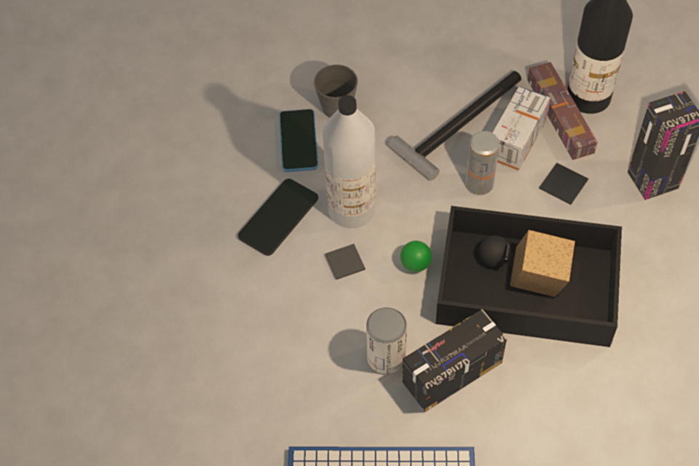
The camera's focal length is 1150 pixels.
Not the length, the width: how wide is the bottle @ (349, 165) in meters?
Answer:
0.08 m
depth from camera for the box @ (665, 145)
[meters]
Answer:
1.98 m
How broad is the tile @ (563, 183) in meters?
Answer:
0.07 m
